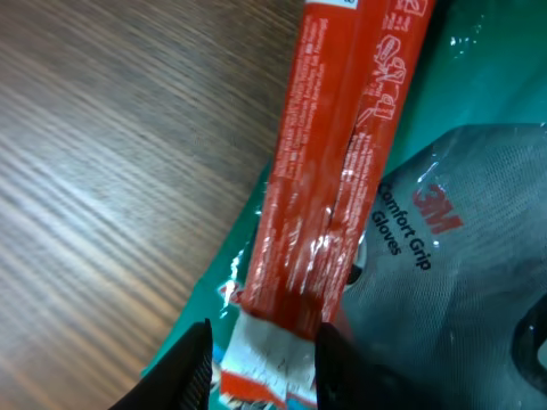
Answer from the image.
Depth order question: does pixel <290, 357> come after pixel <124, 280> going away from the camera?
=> no
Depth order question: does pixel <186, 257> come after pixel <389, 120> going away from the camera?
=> yes
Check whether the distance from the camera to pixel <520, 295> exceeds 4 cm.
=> yes
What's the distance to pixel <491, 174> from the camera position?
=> Its depth is about 8.8 cm.
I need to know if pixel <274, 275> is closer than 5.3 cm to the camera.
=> no
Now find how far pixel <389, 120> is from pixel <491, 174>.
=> About 2.7 cm.
